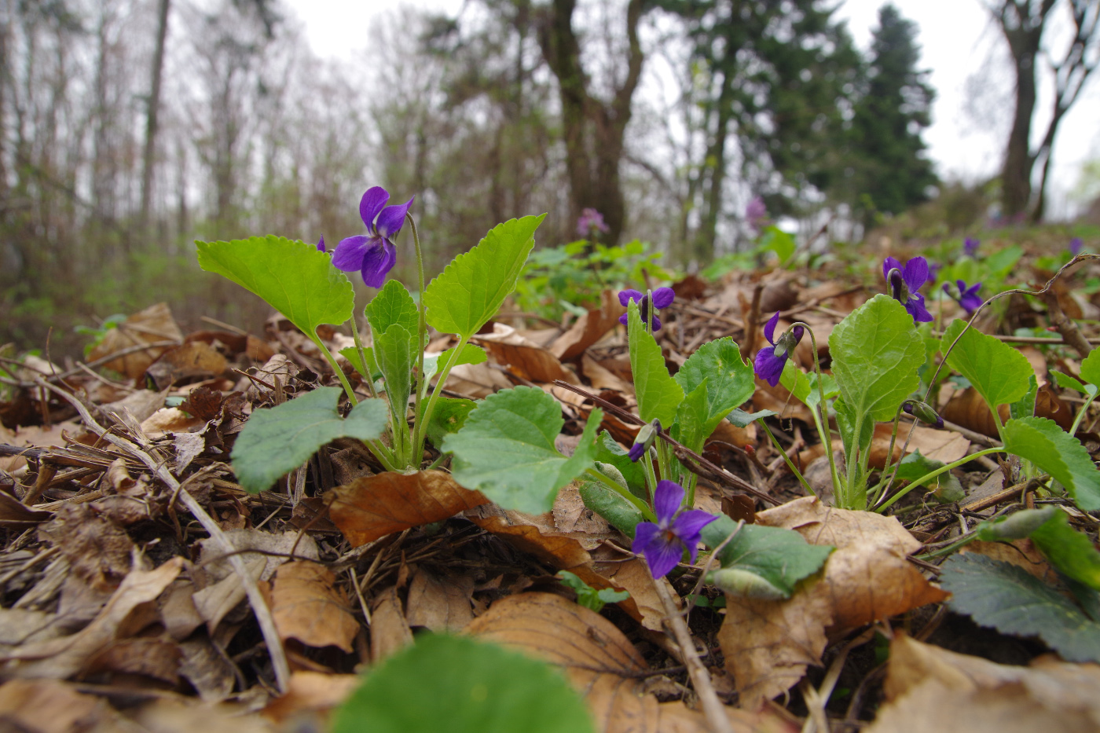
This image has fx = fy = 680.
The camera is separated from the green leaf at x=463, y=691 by 12.8 cm.
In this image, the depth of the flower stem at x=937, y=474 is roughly 23.3 cm.
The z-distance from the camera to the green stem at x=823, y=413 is 26.3 cm.
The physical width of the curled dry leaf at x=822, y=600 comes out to 4.1 cm.
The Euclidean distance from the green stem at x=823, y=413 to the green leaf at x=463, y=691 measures 18.7 cm.
